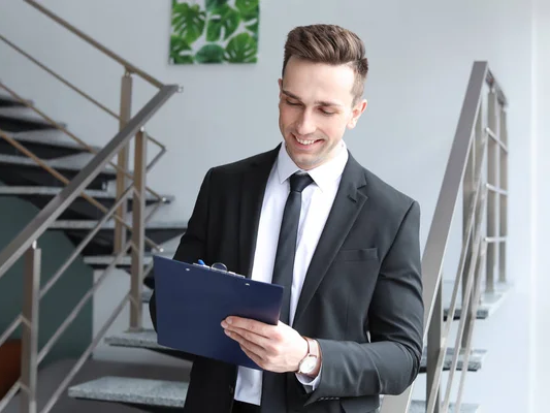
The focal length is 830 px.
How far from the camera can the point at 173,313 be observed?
1.28 meters

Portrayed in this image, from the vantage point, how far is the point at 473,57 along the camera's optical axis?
3.98 meters

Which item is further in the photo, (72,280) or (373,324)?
(72,280)

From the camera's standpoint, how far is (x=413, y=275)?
52.1 inches

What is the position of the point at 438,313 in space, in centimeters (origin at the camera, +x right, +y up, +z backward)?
(44, -29, -221)

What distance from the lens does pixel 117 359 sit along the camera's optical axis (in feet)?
14.5

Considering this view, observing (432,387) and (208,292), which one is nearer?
(208,292)

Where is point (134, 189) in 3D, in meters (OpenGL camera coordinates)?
(-0.57, 0.07, -3.36)

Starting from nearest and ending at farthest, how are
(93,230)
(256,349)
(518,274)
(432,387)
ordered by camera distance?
(256,349) < (432,387) < (93,230) < (518,274)

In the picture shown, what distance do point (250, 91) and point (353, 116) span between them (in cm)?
305

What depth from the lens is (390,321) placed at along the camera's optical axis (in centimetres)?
129

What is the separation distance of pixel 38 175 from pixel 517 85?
230 centimetres

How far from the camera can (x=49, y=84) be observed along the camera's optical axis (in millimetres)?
4676

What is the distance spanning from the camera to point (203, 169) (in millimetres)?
4398

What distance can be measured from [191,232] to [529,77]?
114 inches

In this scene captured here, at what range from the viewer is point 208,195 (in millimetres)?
1408

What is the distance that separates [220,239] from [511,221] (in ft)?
9.12

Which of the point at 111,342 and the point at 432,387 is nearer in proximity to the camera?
the point at 432,387

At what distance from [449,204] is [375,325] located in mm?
954

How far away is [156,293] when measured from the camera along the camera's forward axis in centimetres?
128

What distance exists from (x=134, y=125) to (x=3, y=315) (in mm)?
2111

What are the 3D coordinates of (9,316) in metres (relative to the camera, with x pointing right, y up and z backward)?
(-1.55, -0.64, -4.84)

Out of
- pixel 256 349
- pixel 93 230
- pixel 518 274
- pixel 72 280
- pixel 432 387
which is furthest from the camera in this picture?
pixel 72 280
